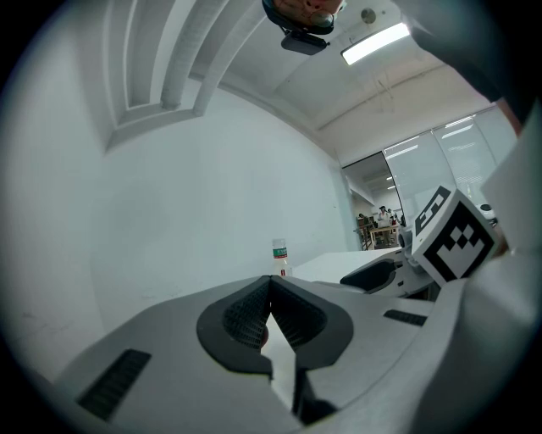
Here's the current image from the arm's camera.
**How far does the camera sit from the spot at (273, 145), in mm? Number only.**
1178

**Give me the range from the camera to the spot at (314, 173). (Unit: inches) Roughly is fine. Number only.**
63

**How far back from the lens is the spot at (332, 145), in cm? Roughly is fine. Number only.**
268

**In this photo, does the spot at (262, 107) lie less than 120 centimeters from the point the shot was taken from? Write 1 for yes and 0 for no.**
0

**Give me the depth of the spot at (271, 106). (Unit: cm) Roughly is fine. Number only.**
161

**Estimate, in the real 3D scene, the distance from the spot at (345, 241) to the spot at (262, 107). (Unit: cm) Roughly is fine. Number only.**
227

